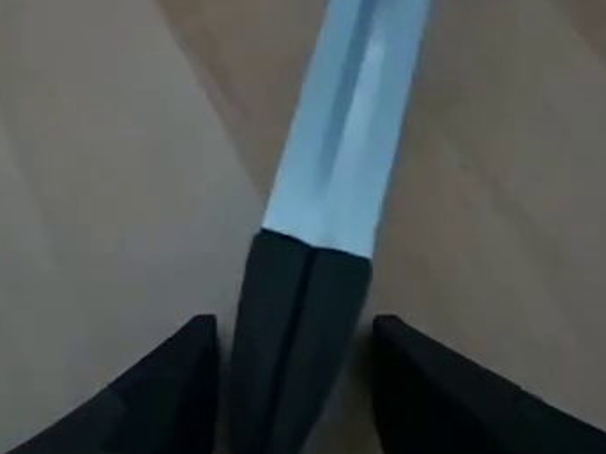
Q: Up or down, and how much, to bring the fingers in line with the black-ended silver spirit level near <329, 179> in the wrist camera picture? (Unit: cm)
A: up: 3.2
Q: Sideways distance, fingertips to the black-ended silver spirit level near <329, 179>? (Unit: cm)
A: right: 0.4
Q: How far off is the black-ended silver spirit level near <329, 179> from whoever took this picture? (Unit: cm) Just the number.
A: 8.9
